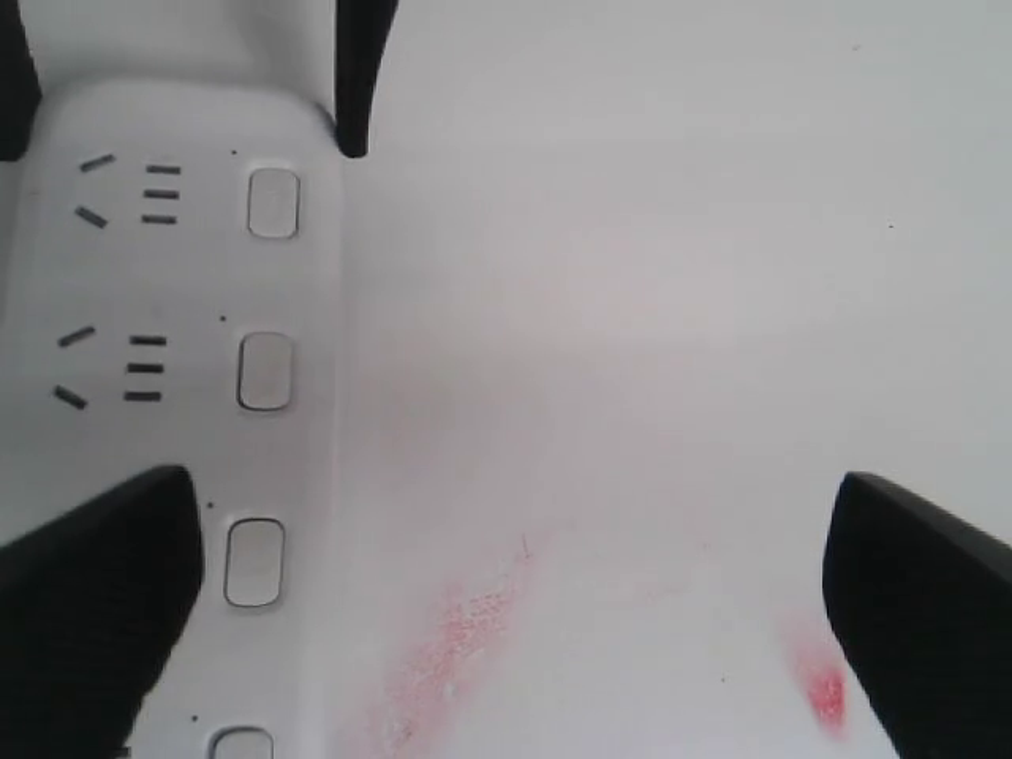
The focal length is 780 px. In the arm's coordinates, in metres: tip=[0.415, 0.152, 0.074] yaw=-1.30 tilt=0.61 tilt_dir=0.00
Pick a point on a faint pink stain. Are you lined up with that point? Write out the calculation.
Faint pink stain: pixel (440, 671)
Spot straight below the gripper: (440, 548)
Offset right in the image ≈ 0.001 m
Offset up in the image ≈ -0.029 m
Image right, in the arm's axes = (cos(yaw), sin(yaw)) = (cos(-1.30), sin(-1.30)) = (0.267, -0.964)
Image up, in the arm's axes = (-sin(yaw), cos(yaw)) = (0.964, 0.267)
Move = offset right × image right + offset up × image up = 0.001 × (0.267, -0.964) + (-0.029) × (0.964, 0.267) = (-0.028, -0.009) m
Target = tip + move = (0.415, 0.152) + (-0.028, -0.009) = (0.387, 0.143) m
Length of the move = √((-0.028)² + (-0.009)²) = 0.029 m
Lined up (within 0.02 m)? 0.029 ≥ 0.02, so no
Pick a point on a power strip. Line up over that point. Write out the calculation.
Power strip: pixel (169, 315)
Spot straight below the gripper: (440, 548)
Offset right in the image ≈ -0.068 m
Offset up in the image ≈ 0.052 m
Image right, in the arm's axes = (cos(yaw), sin(yaw)) = (cos(-1.30), sin(-1.30)) = (0.267, -0.964)
Image up, in the arm's axes = (-sin(yaw), cos(yaw)) = (0.964, 0.267)
Move = offset right × image right + offset up × image up = -0.068 × (0.267, -0.964) + 0.052 × (0.964, 0.267) = (0.032, 0.079) m
Target = tip + move = (0.415, 0.152) + (0.032, 0.079) = (0.447, 0.231) m
Length of the move = √(0.032² + 0.079²) = 0.085 m
Already lined up (within 0.02 m)? 0.085 ≥ 0.02, so no
